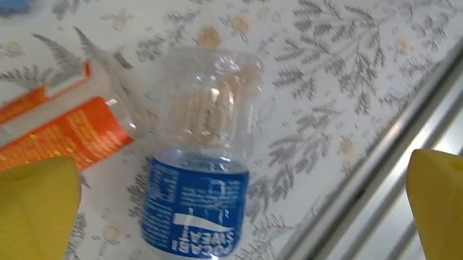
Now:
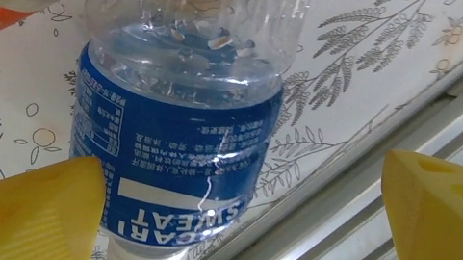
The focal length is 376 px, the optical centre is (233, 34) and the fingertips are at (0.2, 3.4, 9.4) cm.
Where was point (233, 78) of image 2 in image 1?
[223, 157]
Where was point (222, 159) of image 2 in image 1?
[223, 200]
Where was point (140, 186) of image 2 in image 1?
[184, 216]
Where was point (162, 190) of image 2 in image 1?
[195, 217]
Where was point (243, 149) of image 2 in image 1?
[231, 196]
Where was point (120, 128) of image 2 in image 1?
[175, 186]
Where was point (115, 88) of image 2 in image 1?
[172, 167]
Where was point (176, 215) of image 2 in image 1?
[202, 233]
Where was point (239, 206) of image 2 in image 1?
[233, 236]
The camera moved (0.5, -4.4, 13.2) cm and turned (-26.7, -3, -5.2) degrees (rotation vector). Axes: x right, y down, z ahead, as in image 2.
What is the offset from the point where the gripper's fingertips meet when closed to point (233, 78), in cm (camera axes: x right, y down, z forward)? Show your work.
Match in image 1: (223, 157)
Lens distortion: small
Without the rotation = (223, 157) rotated by (26.7, 3, 5.2) degrees = (240, -23)
Parallax in y = -23 − 78 = -101 px
Pixels from centre = -23 − 34 = -57 px
Depth = (focal length × move down − pixels from centre × move ahead) ÷ parallax = (376 × (-4.4) − (-57) × 13.2) ÷ (-101) = (-1654.4 − (-752.4)) ÷ (-101) = -902 ÷ (-101) = 8.9 cm
Right of the camera = (x − centre x) × depth ÷ focal length = (233 − 233) × 8.9 ÷ 376 = 0.0 cm
Down from the camera = (y − centre y) × depth ÷ focal length = (78 − 34) × 8.9 ÷ 376 = 1.0 cm
From the fingertips = (right, down, depth) − fingertips = (0.0, 1.0, 8.9) − (0.2, 3.4, 9.4) = (-0.2, -2.4, -0.5) cm
If I closed now, would that point be between the fingertips? no
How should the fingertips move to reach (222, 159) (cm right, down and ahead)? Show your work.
Match in image 1: (223, 200)
Lens distortion: small
Without the rotation = (223, 200) rotated by (26.7, 3, 5.2) degrees = (237, 15)
Parallax in y = 15 − 159 = -144 px
Pixels from centre = 15 − 34 = -19 px
Depth = (focal length × move down − pixels from centre × move ahead) ÷ parallax = (376 × (-4.4) − (-19) × 13.2) ÷ (-144) = (-1654.4 − (-250.8)) ÷ (-144) = -1403.6 ÷ (-144) = 9.7 cm
Right of the camera = (x − centre x) × depth ÷ focal length = (222 − 233) × 9.7 ÷ 376 = -0.3 cm
Down from the camera = (y − centre y) × depth ÷ focal length = (159 − 34) × 9.7 ÷ 376 = 3.2 cm
From the fingertips = (right, down, depth) − fingertips = (-0.3, 3.2, 9.7) − (0.2, 3.4, 9.4) = (-0.5, -0.2, 0.3) cm
If I closed now, would that point be between the fingertips? yes
